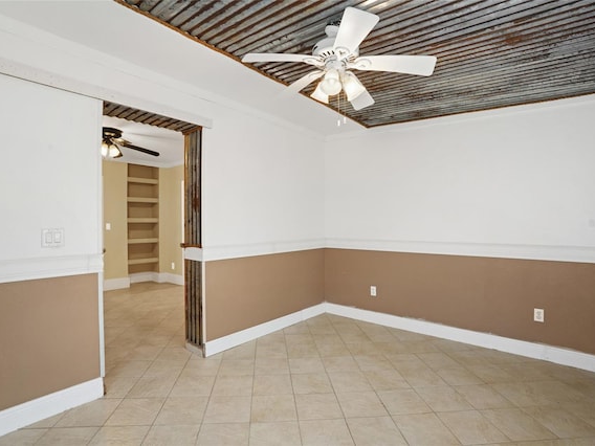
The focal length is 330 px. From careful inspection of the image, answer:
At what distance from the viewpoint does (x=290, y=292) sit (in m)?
4.05

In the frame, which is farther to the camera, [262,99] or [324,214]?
[324,214]

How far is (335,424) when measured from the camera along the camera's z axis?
2.11 meters

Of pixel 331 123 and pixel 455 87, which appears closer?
pixel 455 87

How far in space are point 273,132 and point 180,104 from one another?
1.24 metres

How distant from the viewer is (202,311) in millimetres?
3076

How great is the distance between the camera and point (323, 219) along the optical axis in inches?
182

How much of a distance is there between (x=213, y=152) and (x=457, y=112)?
2.60 m

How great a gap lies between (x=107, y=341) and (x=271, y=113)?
10.0 ft

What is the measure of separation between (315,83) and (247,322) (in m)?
2.46

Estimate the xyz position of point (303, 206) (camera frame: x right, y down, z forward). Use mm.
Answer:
(70, -213, 4284)

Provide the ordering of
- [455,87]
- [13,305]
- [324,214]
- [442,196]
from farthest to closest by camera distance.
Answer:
[324,214] → [442,196] → [455,87] → [13,305]

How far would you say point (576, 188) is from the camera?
303 cm

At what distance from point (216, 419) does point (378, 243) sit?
2.74m

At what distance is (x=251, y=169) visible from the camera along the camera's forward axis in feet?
11.6

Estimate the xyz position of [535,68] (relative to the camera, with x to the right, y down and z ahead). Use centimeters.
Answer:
(181, -118, 254)

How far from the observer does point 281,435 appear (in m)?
2.00

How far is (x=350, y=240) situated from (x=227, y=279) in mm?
1817

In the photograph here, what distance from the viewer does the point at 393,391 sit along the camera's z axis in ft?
8.30

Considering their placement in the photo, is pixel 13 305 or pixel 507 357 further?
pixel 507 357

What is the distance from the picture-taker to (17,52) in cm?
194

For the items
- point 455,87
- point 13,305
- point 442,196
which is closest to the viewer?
point 13,305

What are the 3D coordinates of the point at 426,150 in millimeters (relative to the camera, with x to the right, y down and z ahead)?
(1494, -845, 3834)
